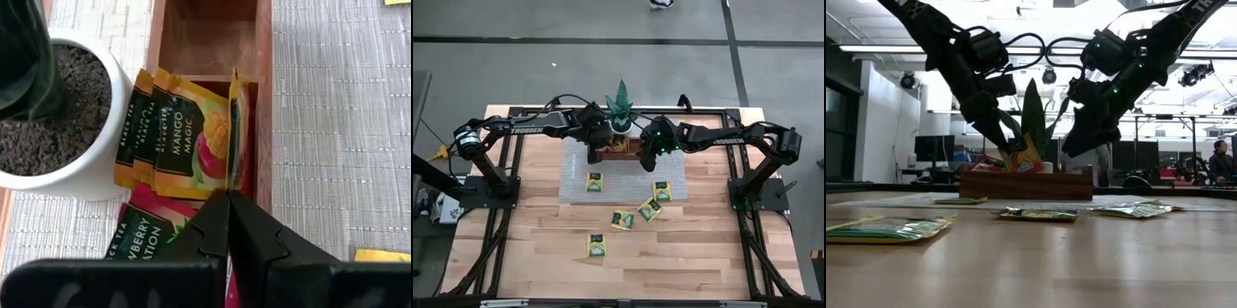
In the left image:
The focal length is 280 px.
If the end effector should aim straight at the white pot at x=59, y=128, what in-plane move is needed (mm)?
That's 89 mm to the left and 19 mm up.
How deep is the white pot at x=59, y=128 relative to the fingertips, in the gripper's pointing direction (mm)?
48 mm ahead.
